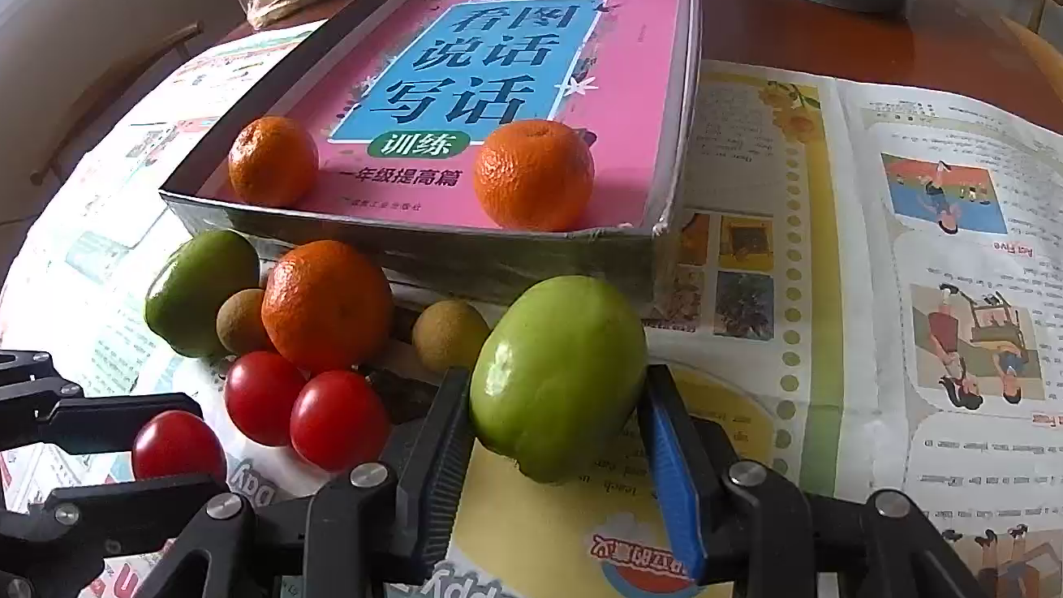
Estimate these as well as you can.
Looking at this photo, is the cherry tomato located at column 337, row 417 or the newspaper located at column 923, row 292 farther from where the picture was taken?

newspaper

Does the green apple located at column 558, row 372 surpass 0.05 metres in width?

No.

Camera-to-green apple located at column 558, row 372 range, in meters? Leave out the unit.

0.100

